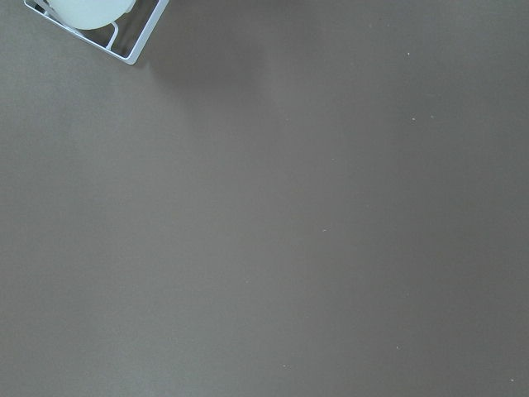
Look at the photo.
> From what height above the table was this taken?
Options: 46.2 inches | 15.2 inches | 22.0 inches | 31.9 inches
15.2 inches
